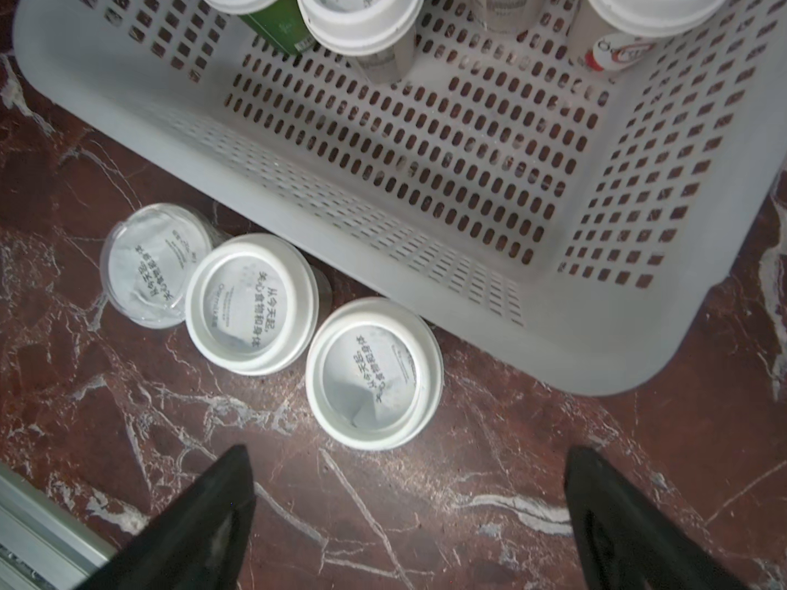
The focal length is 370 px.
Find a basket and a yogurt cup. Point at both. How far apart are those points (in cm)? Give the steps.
Basket: at (537, 199), depth ≈ 25.3 cm
Yogurt cup: at (376, 362), depth ≈ 19.9 cm
Difference across the image ≈ 13.8 cm
Depth difference = 25.3 − 19.9 = 5.4 cm
Distance = √(difference across the image² + depth difference²) = √(13.8² + 5.4²) = 14.8 cm
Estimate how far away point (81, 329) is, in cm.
29.5
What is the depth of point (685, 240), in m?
0.151
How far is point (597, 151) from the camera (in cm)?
24.5
